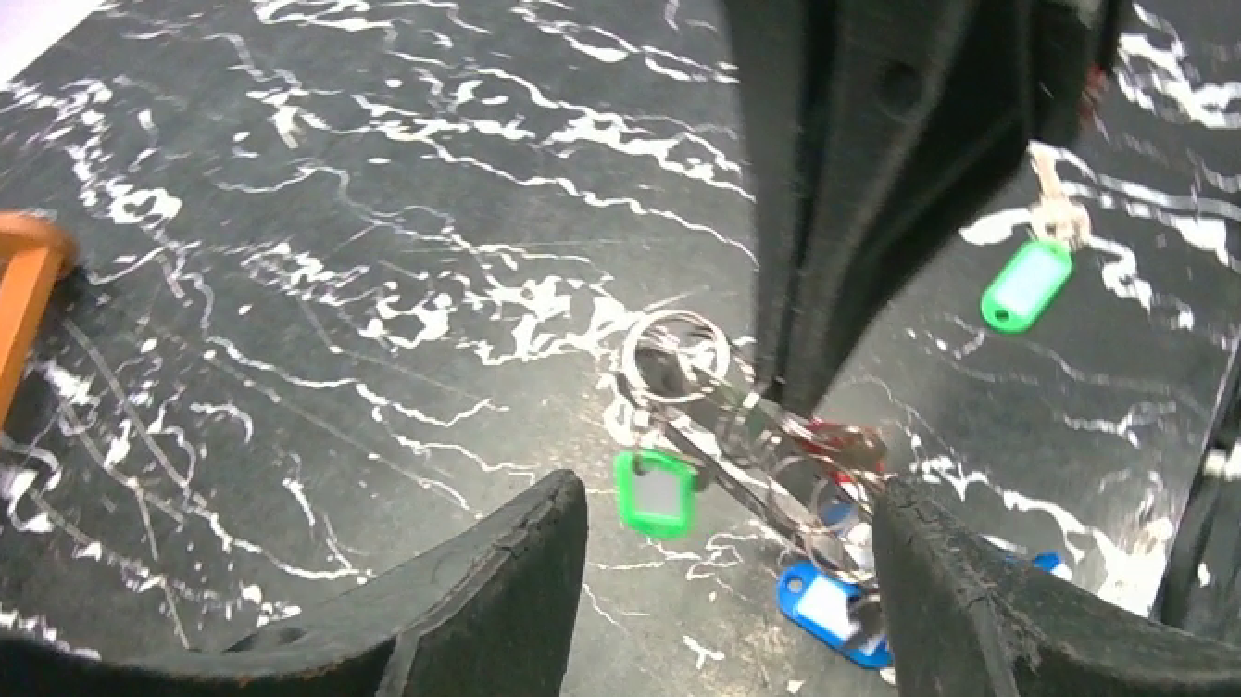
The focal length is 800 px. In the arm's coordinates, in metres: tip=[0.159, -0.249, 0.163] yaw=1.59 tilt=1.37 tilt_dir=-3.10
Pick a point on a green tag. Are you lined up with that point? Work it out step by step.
Green tag: pixel (1034, 275)
Spot straight below the gripper: (785, 641)
Error right in the image ≈ 0.109 m
Error up in the image ≈ 0.145 m
Image right, in the arm's axes = (cos(yaw), sin(yaw)) = (cos(1.59), sin(1.59)) = (-0.019, 1.000)
Image up, in the arm's axes = (-sin(yaw), cos(yaw)) = (-1.000, -0.019)
Move = error right × image right + error up × image up = 0.109 × (-0.019, 1.000) + 0.145 × (-1.000, -0.019) = (-0.147, 0.106) m
Target = tip + move = (0.159, -0.249) + (-0.147, 0.106) = (0.012, -0.143) m
Distance to move = √((-0.147)² + 0.106²) = 0.181 m
Lined up (within 0.02 m)? 0.181 ≥ 0.02, so no
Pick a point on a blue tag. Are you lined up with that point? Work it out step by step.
Blue tag: pixel (810, 595)
Spot straight below the gripper: (785, 641)
Error right in the image ≈ 0.010 m
Error up in the image ≈ 0.014 m
Image right, in the arm's axes = (cos(yaw), sin(yaw)) = (cos(1.59), sin(1.59)) = (-0.019, 1.000)
Image up, in the arm's axes = (-sin(yaw), cos(yaw)) = (-1.000, -0.019)
Move = error right × image right + error up × image up = 0.010 × (-0.019, 1.000) + 0.014 × (-1.000, -0.019) = (-0.014, 0.010) m
Target = tip + move = (0.159, -0.249) + (-0.014, 0.010) = (0.145, -0.239) m
Distance to move = √((-0.014)² + 0.010²) = 0.017 m
Lined up (within 0.02 m)? 0.017 < 0.02, so yes
